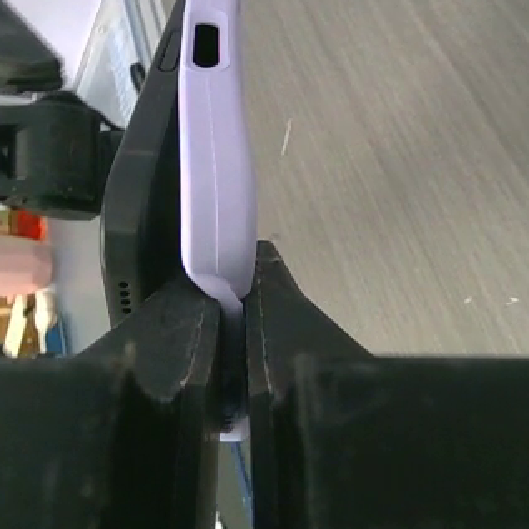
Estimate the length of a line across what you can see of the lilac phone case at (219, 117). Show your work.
Physical size: about 1.1 cm
Edge pixels: (180, 119), (244, 117)
Size in the image = sqrt((244 - 180)^2 + (119 - 117)^2) = 64 px
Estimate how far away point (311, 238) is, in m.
0.384
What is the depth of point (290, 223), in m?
0.404
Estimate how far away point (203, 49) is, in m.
0.125
